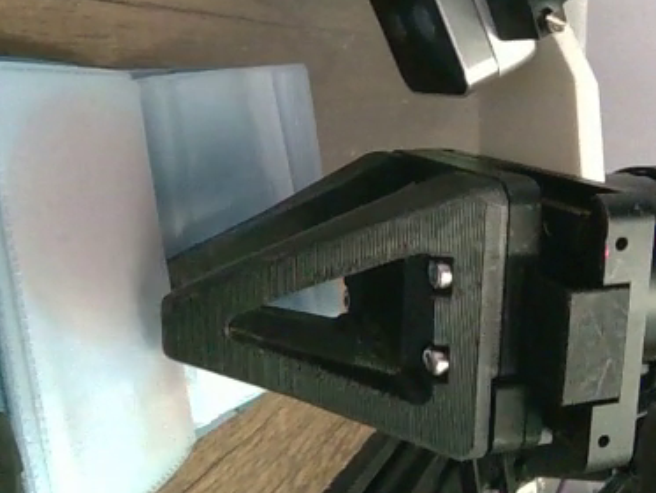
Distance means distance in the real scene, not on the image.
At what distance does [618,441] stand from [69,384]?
0.119m

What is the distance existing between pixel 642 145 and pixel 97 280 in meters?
0.668

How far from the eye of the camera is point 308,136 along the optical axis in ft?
0.746

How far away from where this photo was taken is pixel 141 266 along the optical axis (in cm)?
16.0

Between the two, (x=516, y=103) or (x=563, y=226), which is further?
(x=516, y=103)

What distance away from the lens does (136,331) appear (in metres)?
0.155

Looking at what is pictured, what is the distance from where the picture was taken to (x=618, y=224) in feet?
0.474

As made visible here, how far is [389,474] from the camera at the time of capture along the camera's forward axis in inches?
12.86

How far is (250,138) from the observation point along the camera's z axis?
203 millimetres

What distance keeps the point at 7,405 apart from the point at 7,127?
5.0 cm

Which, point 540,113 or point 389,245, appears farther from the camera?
point 540,113

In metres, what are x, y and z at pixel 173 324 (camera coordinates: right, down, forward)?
(-0.036, 0.018, 0.160)

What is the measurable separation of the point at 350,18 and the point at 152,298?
204 mm

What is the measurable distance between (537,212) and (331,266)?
49mm

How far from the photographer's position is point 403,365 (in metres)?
0.171

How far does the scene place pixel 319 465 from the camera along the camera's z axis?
0.265 meters

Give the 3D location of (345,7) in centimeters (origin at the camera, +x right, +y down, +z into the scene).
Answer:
(0.8, -11.1, 31.4)

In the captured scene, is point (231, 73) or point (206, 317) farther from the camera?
point (231, 73)

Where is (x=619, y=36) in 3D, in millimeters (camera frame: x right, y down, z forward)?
(293, -211, 676)

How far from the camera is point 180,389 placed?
6.74 inches

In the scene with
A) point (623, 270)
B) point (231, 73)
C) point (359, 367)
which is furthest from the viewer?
point (231, 73)

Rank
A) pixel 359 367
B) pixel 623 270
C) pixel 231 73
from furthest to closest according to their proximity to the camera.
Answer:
pixel 231 73 → pixel 359 367 → pixel 623 270

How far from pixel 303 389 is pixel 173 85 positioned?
0.279 ft
